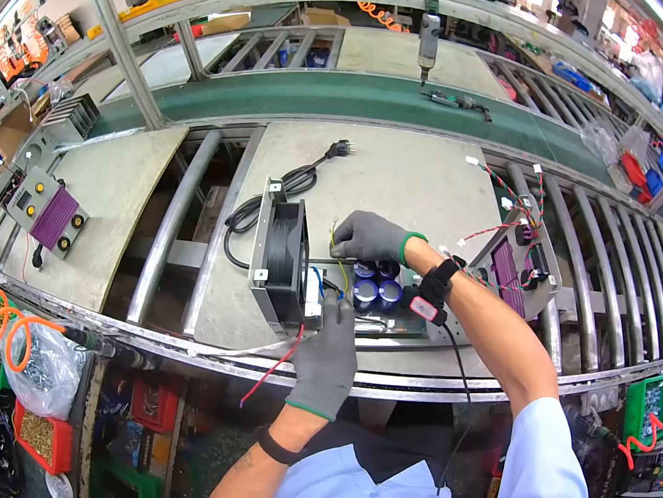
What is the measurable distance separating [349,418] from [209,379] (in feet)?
1.970

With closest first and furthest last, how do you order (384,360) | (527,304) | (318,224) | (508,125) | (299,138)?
(527,304) → (384,360) → (318,224) → (299,138) → (508,125)

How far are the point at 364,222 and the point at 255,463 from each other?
35.9cm

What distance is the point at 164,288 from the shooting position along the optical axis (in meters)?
0.984

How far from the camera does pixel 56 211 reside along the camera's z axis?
0.465 m

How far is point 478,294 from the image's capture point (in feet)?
0.997

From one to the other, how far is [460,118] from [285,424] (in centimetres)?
90.6

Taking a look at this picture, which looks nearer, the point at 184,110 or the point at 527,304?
the point at 527,304

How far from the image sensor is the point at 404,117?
0.759m

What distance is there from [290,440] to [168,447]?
696 mm

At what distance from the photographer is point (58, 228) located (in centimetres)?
48.3

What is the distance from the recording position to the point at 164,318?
3.004 ft

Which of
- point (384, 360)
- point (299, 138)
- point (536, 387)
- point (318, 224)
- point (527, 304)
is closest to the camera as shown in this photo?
point (536, 387)

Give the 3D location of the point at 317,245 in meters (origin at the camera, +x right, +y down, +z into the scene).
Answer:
(-0.026, -0.007, 0.530)

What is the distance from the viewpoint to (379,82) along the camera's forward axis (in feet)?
2.876

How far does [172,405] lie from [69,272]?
494 millimetres

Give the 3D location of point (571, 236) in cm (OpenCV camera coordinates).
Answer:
(69.8, -5.0, 61.7)

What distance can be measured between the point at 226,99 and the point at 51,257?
2.471ft

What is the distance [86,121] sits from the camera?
31.96 inches

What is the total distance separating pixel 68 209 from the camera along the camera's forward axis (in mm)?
501

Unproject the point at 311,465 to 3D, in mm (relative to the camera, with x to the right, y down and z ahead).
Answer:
(-31, 419, 445)

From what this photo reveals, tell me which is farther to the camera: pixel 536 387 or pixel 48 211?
pixel 48 211
